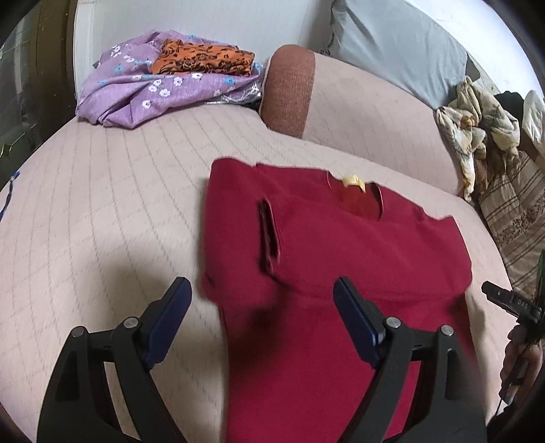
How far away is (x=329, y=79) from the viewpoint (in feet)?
1.228

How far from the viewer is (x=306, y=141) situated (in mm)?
422

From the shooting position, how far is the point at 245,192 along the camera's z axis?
0.625 feet

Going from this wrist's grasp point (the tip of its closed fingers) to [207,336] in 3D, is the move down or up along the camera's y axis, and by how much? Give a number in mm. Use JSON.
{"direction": "down", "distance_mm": 53}

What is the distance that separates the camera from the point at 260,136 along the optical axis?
37.6 centimetres

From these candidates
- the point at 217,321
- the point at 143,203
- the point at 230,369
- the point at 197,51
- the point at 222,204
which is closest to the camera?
the point at 230,369

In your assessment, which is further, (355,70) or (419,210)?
(355,70)

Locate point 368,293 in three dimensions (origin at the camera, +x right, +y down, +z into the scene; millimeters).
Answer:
(96, 64, 166)

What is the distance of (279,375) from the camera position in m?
0.121

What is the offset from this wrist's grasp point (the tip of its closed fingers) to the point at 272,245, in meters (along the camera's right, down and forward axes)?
(0.008, -0.018, 0.030)

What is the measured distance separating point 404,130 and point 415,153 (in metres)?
0.076

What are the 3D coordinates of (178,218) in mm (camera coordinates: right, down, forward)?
(-88, -4, 209)

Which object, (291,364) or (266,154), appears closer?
(291,364)

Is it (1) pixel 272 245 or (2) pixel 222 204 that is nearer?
(1) pixel 272 245

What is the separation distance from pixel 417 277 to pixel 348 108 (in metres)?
0.382

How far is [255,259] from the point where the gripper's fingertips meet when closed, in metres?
0.028

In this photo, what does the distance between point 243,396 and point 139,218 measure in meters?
0.194

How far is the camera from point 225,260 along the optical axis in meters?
0.153

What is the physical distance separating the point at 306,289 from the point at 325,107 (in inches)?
15.93

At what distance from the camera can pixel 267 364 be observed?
12.5 cm

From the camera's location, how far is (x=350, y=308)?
0.089 meters

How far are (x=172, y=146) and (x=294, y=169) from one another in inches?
7.56

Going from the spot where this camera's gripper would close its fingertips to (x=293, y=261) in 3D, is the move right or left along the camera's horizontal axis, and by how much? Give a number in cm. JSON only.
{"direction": "right", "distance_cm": 2.4}

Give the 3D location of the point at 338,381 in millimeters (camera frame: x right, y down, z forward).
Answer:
(60, 125, 123)

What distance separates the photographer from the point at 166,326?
76 millimetres

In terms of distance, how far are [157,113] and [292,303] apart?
0.388 metres

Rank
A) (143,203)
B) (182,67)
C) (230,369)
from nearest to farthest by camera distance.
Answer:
1. (230,369)
2. (143,203)
3. (182,67)
